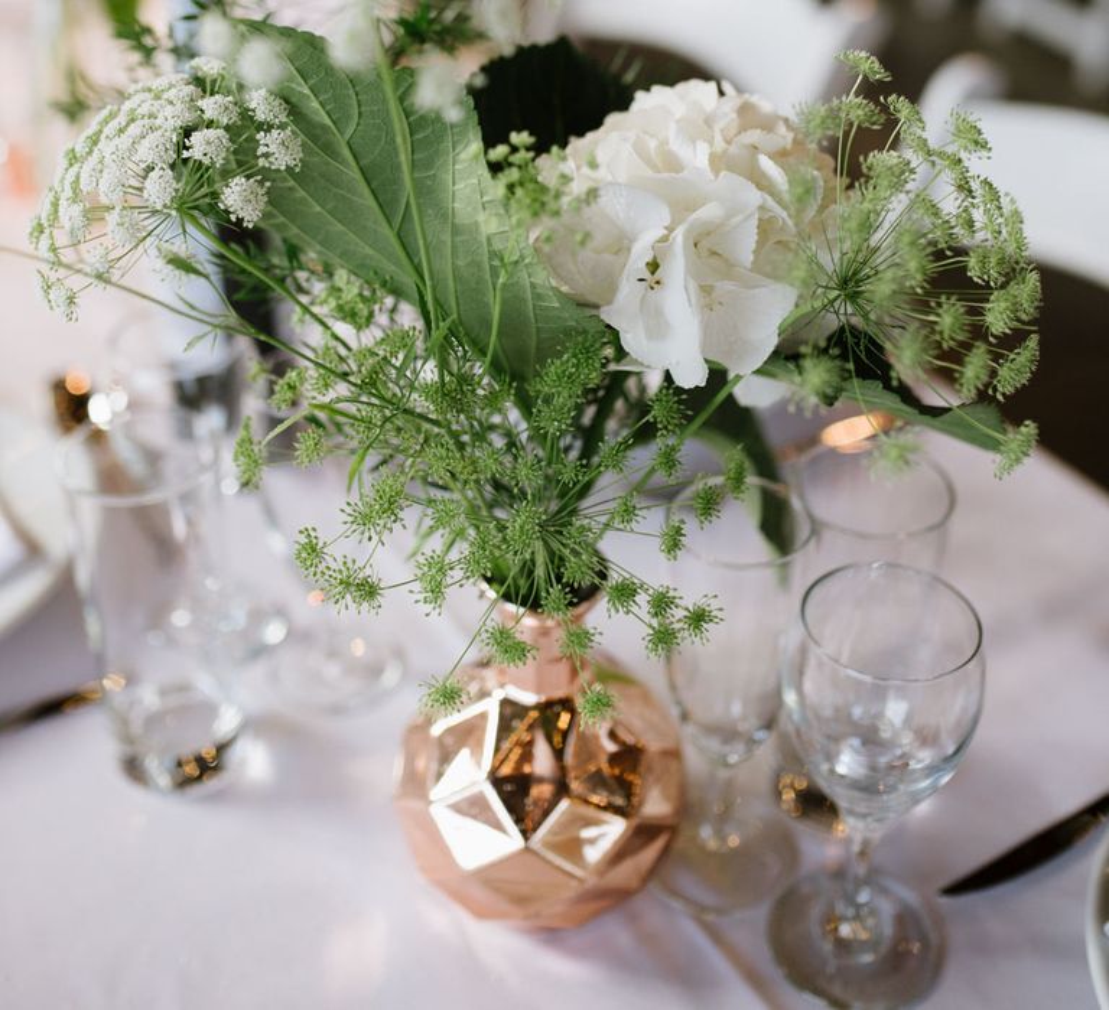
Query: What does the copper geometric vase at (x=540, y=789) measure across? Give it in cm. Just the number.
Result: 10.1
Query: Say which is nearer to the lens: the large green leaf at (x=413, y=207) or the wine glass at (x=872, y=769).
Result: large green leaf
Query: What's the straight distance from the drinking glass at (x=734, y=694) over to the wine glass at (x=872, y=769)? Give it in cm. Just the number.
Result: 7.4
